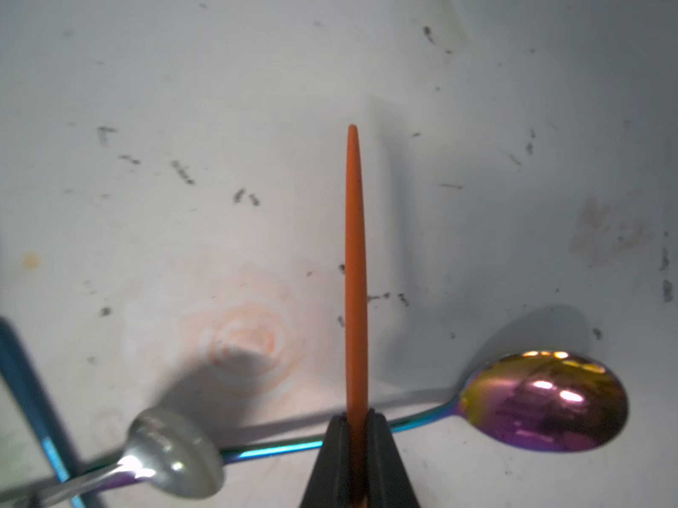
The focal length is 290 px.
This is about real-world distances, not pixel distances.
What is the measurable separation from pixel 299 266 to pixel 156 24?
9.8 centimetres

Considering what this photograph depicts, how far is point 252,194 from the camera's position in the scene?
11.2cm

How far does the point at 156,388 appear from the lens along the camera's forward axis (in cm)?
11.8

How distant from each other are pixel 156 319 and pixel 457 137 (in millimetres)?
136

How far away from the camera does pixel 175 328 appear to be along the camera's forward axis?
11.6 centimetres

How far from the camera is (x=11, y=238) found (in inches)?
4.53

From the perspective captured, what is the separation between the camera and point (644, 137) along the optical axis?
0.355ft

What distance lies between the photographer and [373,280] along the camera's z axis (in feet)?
0.373

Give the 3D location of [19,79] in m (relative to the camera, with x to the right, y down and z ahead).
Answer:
(-0.118, -0.060, 0.111)

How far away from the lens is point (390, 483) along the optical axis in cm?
5.9

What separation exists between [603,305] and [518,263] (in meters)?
0.040

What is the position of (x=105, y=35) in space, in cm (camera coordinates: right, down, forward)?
(-8.5, -7.5, 11.0)

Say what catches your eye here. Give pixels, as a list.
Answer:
- spoon (356, 263)

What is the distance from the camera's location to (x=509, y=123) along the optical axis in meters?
0.109

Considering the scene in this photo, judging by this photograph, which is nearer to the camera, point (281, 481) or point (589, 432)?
point (589, 432)

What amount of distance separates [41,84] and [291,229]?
104 millimetres
